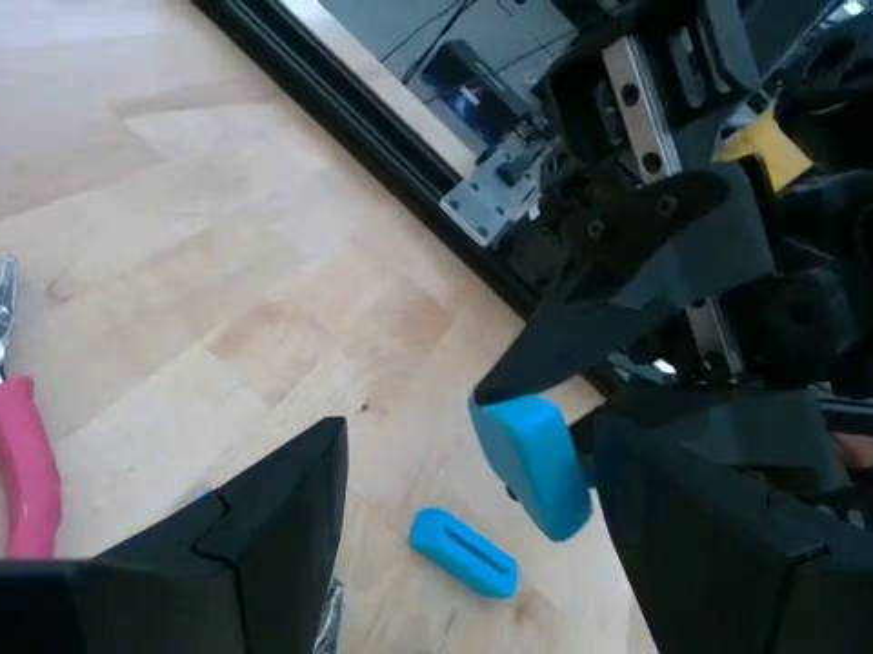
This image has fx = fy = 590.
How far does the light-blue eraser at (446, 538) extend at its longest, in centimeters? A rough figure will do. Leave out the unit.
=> 6
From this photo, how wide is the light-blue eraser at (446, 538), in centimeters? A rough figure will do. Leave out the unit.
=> 2
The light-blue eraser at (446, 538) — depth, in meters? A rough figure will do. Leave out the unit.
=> 0.28
